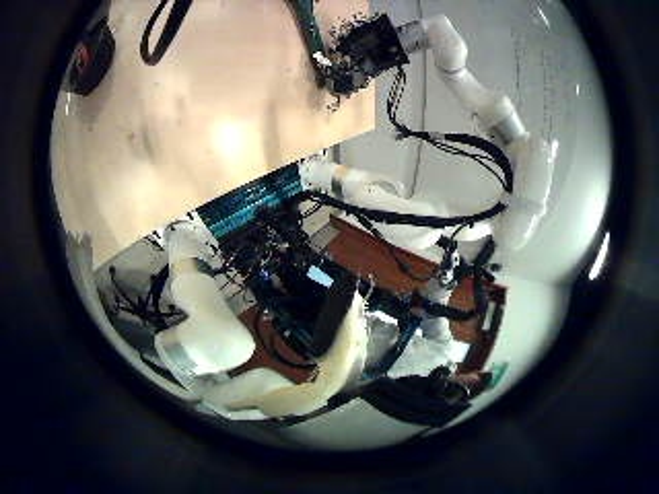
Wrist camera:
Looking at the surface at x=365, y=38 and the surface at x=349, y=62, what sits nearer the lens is the surface at x=365, y=38.
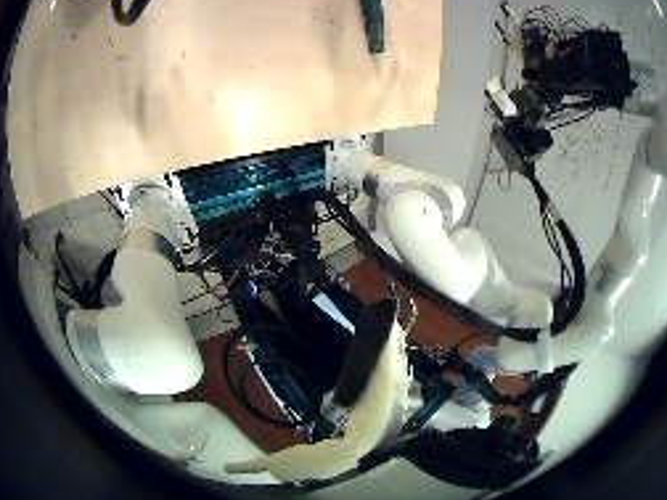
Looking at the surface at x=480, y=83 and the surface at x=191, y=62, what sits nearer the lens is the surface at x=191, y=62.
